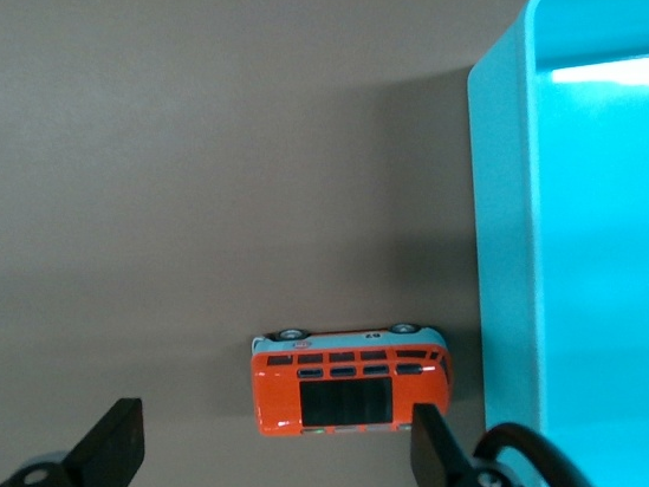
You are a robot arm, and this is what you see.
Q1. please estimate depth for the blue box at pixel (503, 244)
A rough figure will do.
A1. 9 inches

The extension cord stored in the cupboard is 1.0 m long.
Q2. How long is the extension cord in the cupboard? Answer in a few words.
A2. 1.0 m long

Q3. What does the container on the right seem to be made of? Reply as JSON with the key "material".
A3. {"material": "plastic"}

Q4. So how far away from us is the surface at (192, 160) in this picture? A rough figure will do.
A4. 11 inches

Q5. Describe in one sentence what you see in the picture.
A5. An orange and light blue toy bus sits on a plain grey surface beside a bright blue bin, with the dark fingers of my gripper at the bottom edge.

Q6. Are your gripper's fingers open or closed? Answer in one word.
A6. Open

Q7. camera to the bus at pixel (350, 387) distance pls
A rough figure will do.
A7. 10 inches

